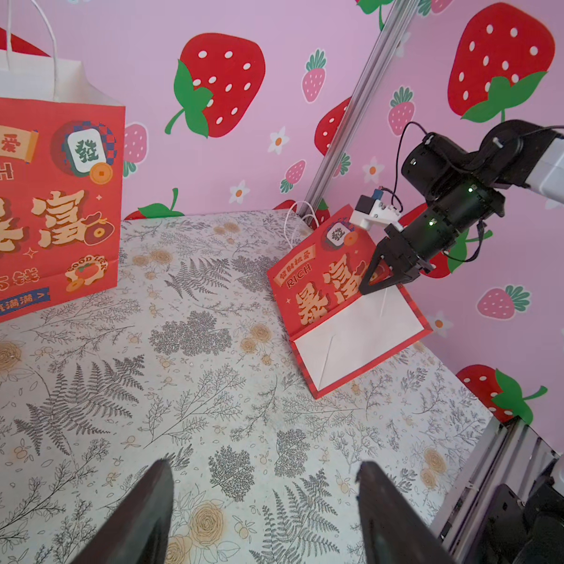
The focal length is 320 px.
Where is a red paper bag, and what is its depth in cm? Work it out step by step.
Position in the image: (349, 330)
Opposite edges: (298, 245), (375, 366)
Size in the image = √((375 − 298)² + (366 − 245)²) = 143 px
True size ≈ 24.8 cm
Distance = focal length × true size ÷ size in the image = 320 × 24.8 ÷ 143 = 55.5 cm
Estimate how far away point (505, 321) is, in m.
0.649
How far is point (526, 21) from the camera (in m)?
0.545
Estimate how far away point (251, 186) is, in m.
0.789
